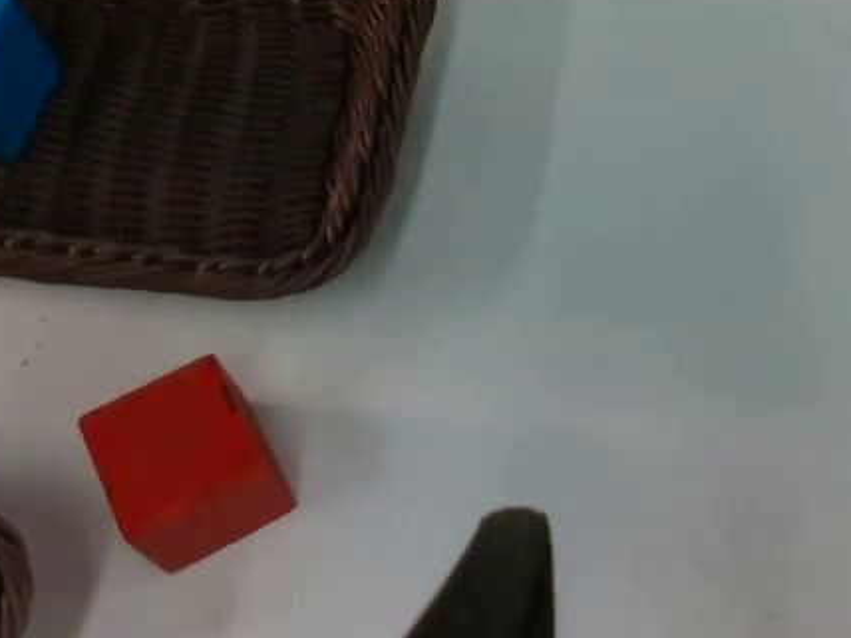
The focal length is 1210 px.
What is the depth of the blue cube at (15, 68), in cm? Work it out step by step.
Real size ≈ 6.3 cm
Opposite edges: (15, 2), (15, 159)
Apparent size = 159 − 2 = 157 px
Distance = focal length × real size ÷ apparent size = 1210 × 6.3 ÷ 157 = 48.6 cm
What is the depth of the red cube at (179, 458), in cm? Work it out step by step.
Real size ≈ 6.4 cm
Opposite edges: (143, 385), (223, 545)
Apparent size = √((223 − 143)² + (545 − 385)²) = 179 px
Distance = focal length × real size ÷ apparent size = 1210 × 6.4 ÷ 179 = 43.3 cm
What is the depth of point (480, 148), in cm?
52.5
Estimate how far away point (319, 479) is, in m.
0.453
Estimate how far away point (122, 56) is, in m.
0.530
